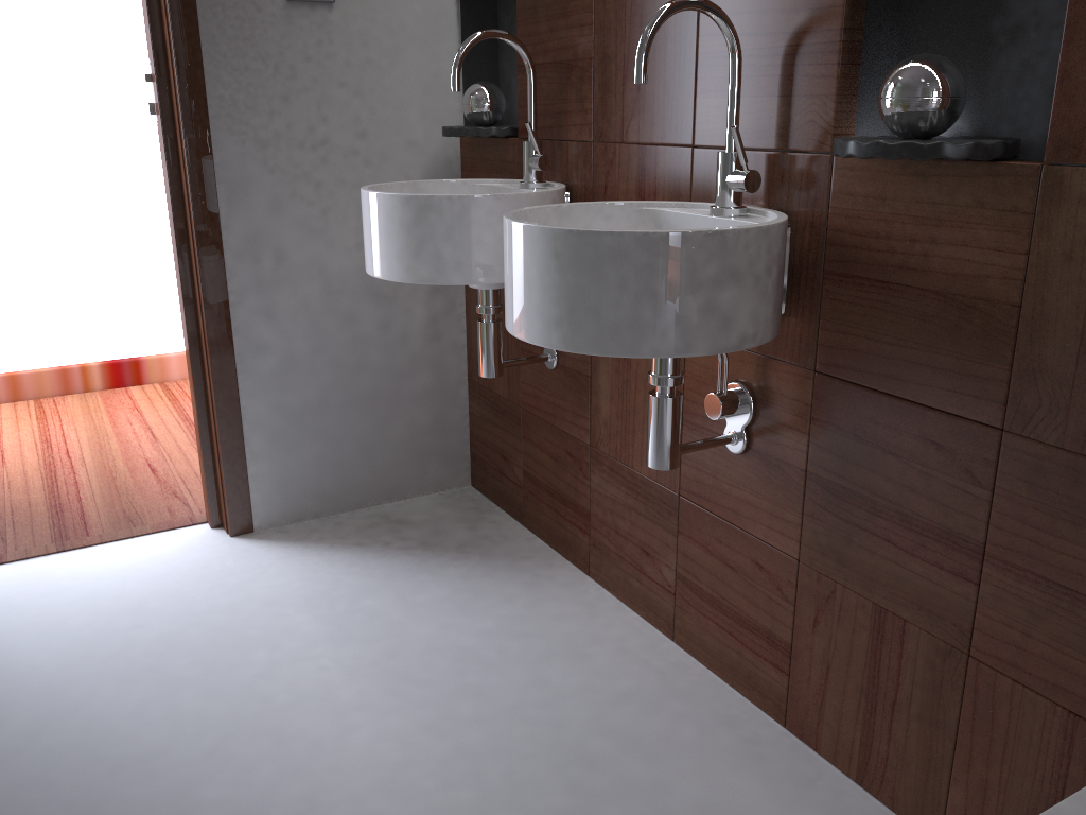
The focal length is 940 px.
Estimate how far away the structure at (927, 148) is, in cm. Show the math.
Opposite edges: (833, 146), (1019, 149)
True span ≈ 23.7 cm
Span in pixels = √((1019 - 833)² + (149 - 146)²) = 186 px
Depth = focal length × true span / span in pixels = 940 × 23.7 / 186 = 119.8 cm
